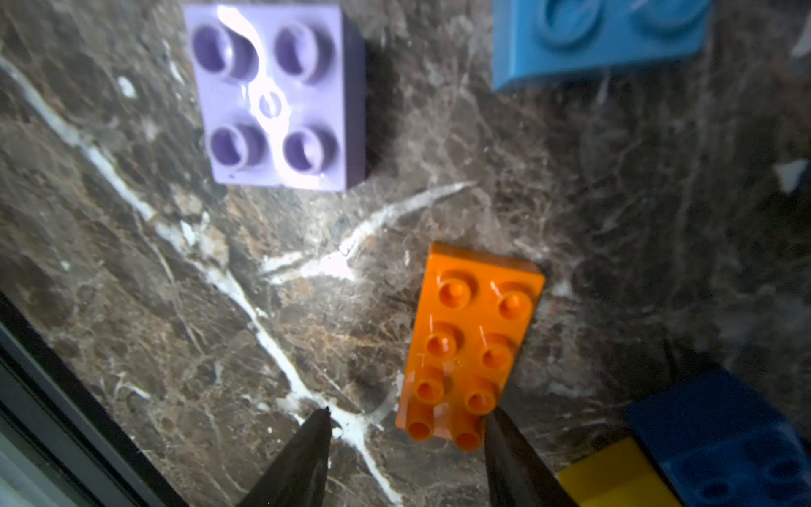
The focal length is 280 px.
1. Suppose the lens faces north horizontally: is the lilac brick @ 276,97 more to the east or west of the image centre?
west
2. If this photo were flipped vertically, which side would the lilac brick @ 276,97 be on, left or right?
left
